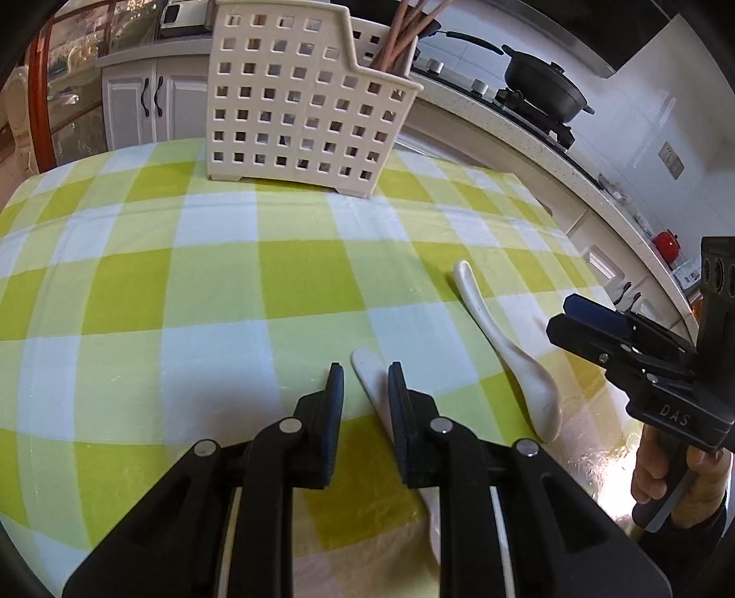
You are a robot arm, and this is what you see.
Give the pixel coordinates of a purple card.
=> Not visible.
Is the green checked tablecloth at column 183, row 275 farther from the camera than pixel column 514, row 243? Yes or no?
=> No.
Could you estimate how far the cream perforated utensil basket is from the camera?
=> Approx. 153 mm.
